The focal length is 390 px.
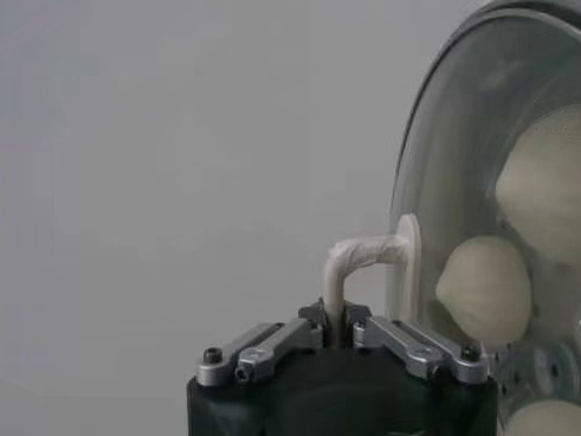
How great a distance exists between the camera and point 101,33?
487 mm

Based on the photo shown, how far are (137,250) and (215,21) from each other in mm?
301

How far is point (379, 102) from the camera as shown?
48.1 centimetres

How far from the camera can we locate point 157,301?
50.6 cm

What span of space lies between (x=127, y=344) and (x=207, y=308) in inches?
4.49

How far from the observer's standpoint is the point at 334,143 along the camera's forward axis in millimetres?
486

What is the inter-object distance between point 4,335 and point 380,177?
20.49 inches

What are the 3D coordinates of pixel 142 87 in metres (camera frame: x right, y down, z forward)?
(-0.182, -0.162, 0.490)

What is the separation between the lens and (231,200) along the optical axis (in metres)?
0.496

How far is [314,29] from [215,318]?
1.256 feet

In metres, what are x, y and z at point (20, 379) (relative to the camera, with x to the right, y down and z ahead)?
(-0.347, 0.208, 0.513)

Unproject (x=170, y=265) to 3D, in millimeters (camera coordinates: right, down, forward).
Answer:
(-151, 61, 503)

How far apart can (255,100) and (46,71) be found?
0.845 feet

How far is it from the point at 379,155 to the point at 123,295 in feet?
1.216

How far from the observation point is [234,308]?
503mm

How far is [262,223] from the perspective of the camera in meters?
0.496

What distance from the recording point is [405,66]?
1.571 ft

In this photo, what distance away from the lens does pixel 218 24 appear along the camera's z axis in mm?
484
